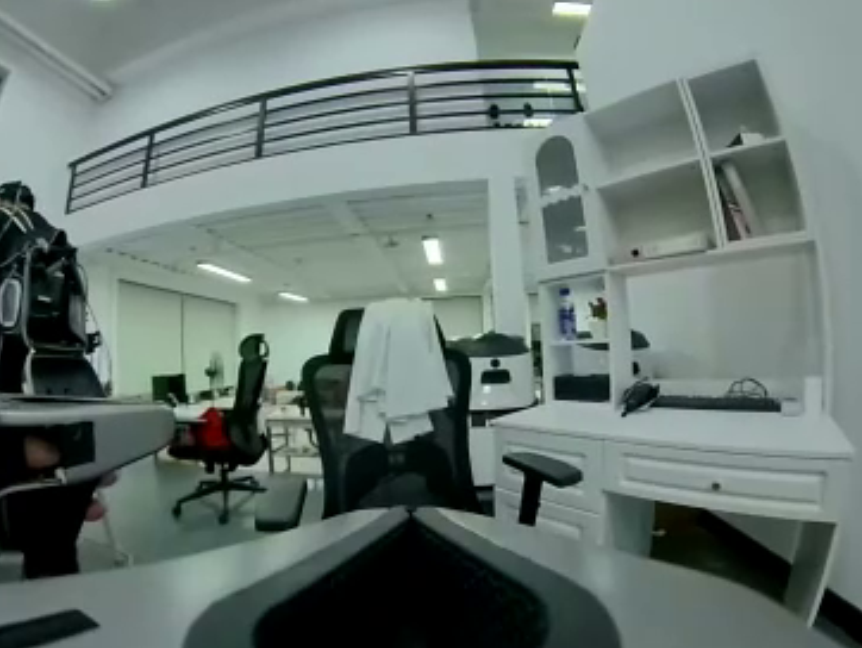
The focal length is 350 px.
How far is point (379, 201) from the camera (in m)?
3.780
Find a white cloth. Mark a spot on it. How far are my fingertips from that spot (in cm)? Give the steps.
Where the fingertips would meet: at (395, 493), depth ≈ 10.7 cm
White cloth: at (403, 382), depth ≈ 101.6 cm
Forward = object depth - fingertip depth = 101.6 - 10.7 = 90.9 cm
Right of the fingertips ≈ -3.3 cm
Down from the fingertips ≈ 11.0 cm
Distance = √(forward² + right² + down²) = √(90.9² + (-3.3)² + 11.0²) = 91.6 cm
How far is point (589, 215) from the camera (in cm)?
127.9
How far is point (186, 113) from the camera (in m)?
3.263
